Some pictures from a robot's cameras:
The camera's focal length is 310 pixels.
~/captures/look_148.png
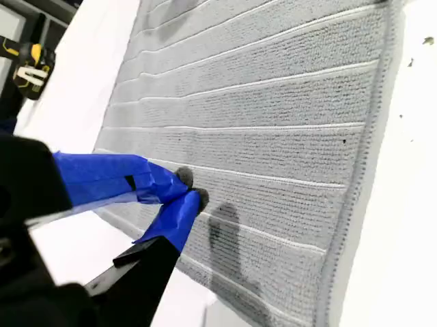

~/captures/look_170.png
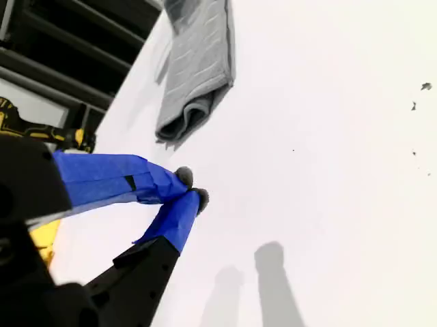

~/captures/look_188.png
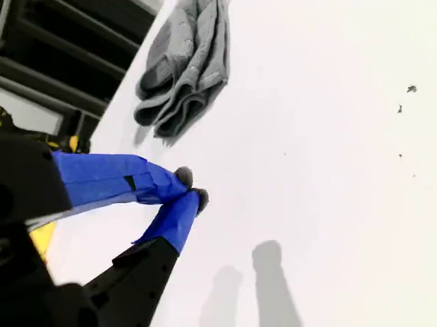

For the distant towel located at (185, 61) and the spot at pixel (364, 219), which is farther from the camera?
the distant towel located at (185, 61)

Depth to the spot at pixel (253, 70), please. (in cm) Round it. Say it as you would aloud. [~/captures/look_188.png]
twenty-five centimetres

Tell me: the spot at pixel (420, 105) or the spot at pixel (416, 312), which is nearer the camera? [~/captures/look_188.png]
the spot at pixel (416, 312)

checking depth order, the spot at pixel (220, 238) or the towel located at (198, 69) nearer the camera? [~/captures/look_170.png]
the spot at pixel (220, 238)

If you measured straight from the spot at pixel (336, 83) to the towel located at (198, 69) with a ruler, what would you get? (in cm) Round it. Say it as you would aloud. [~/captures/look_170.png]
twenty centimetres

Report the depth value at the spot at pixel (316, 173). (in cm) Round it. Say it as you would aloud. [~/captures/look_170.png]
fifteen centimetres

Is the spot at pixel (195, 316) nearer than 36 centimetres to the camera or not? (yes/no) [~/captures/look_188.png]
yes

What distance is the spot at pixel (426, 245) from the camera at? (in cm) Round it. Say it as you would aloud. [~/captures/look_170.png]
ten centimetres

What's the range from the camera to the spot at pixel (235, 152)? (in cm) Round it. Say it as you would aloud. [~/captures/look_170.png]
twenty-four centimetres

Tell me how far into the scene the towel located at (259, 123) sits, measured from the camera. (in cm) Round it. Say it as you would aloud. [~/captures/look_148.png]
fifteen centimetres

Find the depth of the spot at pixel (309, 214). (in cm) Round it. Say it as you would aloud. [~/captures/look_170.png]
fifteen centimetres

